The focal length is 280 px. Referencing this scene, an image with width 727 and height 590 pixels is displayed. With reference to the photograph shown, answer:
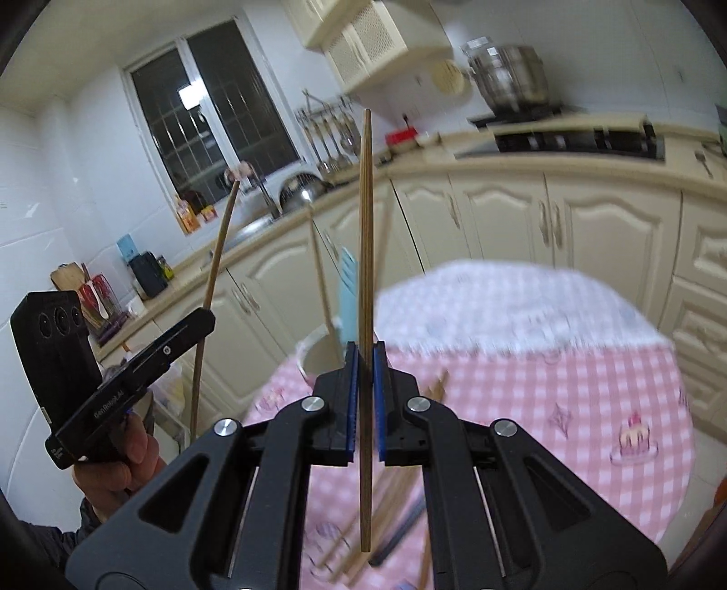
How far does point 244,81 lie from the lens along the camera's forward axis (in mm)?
1365

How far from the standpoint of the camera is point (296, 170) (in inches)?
66.50

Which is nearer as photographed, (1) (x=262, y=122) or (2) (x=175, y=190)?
(2) (x=175, y=190)

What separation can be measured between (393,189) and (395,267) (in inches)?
15.94

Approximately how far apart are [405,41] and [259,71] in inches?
40.63

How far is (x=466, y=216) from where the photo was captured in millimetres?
1004

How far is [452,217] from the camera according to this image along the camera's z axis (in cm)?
108.3

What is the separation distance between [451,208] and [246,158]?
1.302 meters

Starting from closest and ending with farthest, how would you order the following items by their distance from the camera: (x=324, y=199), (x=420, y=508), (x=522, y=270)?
(x=420, y=508)
(x=522, y=270)
(x=324, y=199)

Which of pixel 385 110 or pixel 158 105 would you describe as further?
pixel 385 110

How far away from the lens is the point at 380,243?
1.380 metres

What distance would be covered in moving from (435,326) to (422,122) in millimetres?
1671

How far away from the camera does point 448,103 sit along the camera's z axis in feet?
4.397

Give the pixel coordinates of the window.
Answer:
(214, 123)

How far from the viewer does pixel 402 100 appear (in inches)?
63.90

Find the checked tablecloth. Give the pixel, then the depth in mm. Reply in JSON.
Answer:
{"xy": [568, 363], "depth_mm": 238}

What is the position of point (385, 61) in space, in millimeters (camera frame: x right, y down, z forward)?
(100, -1116, 1118)

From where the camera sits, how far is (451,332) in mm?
360

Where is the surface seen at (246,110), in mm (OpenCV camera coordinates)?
(-770, -1089, 1443)
